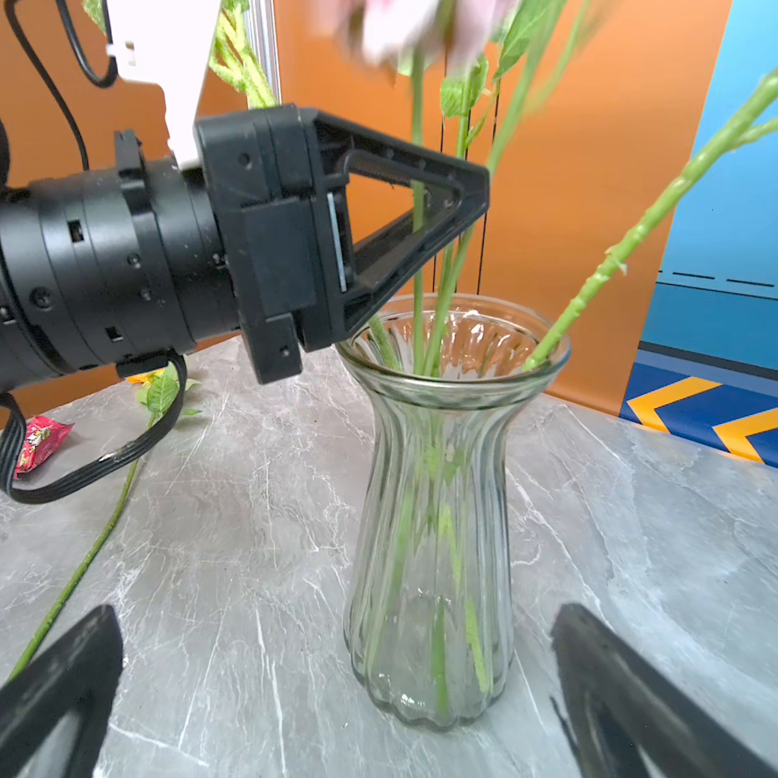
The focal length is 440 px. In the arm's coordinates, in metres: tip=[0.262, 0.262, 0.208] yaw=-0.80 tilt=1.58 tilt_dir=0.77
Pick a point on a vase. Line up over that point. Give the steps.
Vase: at (426, 627)
Where the gripper would land: below the image
Gap right in the image ~ 0.042 m
Gap up in the image ~ 0.082 m
Image right, in the arm's axes = (cos(yaw), sin(yaw)) = (cos(-0.80), sin(-0.80)) = (0.697, -0.717)
Image up, in the arm's axes = (-sin(yaw), cos(yaw)) = (0.717, 0.697)
Move = gap right * image right + gap up * image up = 0.042 * (0.697, -0.717) + 0.082 * (0.717, 0.697) = (0.088, 0.027) m
Target = tip + move = (0.262, 0.262) + (0.088, 0.027) = (0.350, 0.289) m
Distance to move = sqrt(0.088**2 + 0.027**2) = 0.092 m
Lined up to begin with (within 0.02 m)? 0.092 >= 0.02, so no
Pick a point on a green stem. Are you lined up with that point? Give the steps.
Green stem: at (768, 90)
Where the gripper would land: below the image
Gap right in the image ~ 0.116 m
Gap up in the image ~ 0.065 m
Image right, in the arm's axes = (cos(yaw), sin(yaw)) = (cos(-0.80), sin(-0.80)) = (0.697, -0.717)
Image up, in the arm's axes = (-sin(yaw), cos(yaw)) = (0.717, 0.697)
Move = gap right * image right + gap up * image up = 0.116 * (0.697, -0.717) + 0.065 * (0.717, 0.697) = (0.127, -0.038) m
Target = tip + move = (0.262, 0.262) + (0.127, -0.038) = (0.389, 0.224) m
Distance to move = sqrt(0.127**2 + (-0.038)**2) = 0.133 m
Lined up (within 0.02 m)? 0.133 >= 0.02, so no
